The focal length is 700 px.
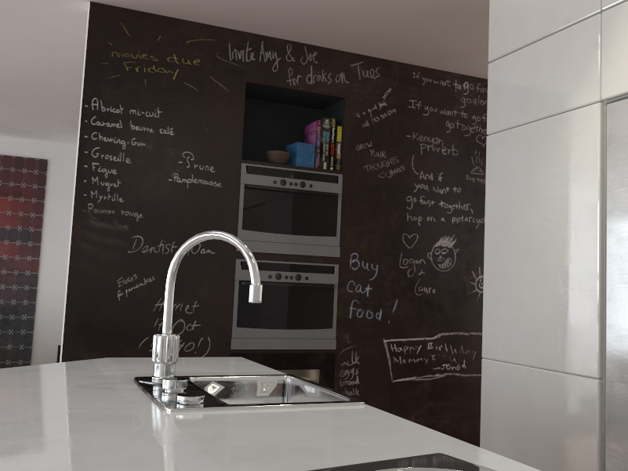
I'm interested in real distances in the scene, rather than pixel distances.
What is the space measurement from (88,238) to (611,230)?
7.66 feet

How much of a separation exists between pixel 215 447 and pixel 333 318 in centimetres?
268

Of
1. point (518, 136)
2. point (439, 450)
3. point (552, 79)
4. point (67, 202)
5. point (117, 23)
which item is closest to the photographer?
point (439, 450)

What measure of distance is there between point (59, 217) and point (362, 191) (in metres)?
4.25

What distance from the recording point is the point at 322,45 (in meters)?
3.86

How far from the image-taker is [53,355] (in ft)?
23.0

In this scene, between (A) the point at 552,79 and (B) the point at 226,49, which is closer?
(A) the point at 552,79

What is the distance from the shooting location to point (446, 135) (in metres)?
4.15

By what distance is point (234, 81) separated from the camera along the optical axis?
3668mm

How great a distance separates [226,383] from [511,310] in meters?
1.22

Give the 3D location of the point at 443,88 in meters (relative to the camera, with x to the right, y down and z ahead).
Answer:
(0.78, -0.89, 4.17)

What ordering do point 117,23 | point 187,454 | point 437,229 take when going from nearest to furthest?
point 187,454
point 117,23
point 437,229

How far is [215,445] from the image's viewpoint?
116 cm

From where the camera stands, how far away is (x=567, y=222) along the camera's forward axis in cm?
238

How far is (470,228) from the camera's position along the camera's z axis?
4186 mm

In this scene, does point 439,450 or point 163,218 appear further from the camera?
point 163,218

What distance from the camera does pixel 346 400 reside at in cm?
160

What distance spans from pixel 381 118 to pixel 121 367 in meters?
2.35

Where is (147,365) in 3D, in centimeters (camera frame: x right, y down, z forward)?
(-52, 40, 220)

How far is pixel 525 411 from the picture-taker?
2521 millimetres

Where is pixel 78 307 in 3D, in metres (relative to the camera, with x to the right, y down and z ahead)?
(-1.10, 0.34, 3.33)

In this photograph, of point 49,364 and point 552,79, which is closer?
point 49,364

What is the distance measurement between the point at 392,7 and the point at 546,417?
198cm
